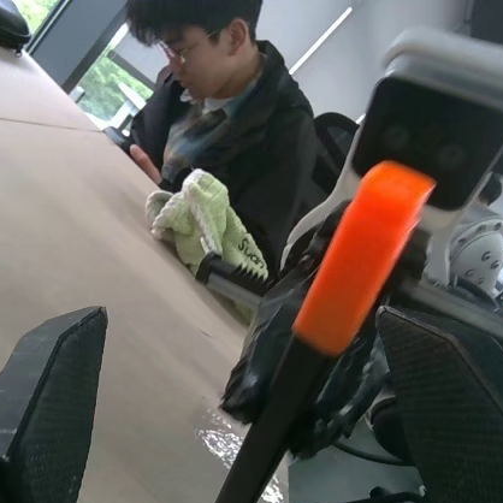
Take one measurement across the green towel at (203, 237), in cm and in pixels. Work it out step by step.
Real span ≈ 8.4 cm
Endpoints: (177, 252), (239, 219)
Apparent span = √((239 - 177)² + (252 - 219)²) = 70 px
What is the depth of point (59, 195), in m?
0.400
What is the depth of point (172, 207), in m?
0.505
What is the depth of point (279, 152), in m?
0.907
